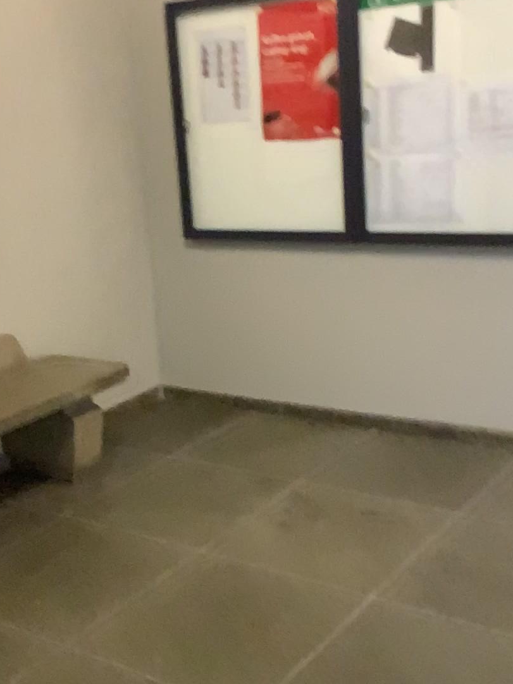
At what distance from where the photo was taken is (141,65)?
492 cm

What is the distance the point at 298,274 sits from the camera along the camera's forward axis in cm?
474

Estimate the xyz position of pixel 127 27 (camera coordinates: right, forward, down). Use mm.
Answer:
(-631, 4864, -1539)

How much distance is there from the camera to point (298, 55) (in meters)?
4.46

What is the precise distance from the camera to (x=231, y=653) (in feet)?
9.60

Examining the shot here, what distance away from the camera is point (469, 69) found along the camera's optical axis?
404cm

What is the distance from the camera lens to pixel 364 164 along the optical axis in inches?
173

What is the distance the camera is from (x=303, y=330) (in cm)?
480

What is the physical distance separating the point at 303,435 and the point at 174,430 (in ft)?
2.08

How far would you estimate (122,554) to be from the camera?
3.61 meters

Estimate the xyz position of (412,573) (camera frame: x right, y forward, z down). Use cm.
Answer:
(51, 333, 75)

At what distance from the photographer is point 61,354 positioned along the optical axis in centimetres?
475

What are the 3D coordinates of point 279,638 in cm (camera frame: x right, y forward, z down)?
(7, 298, 88)
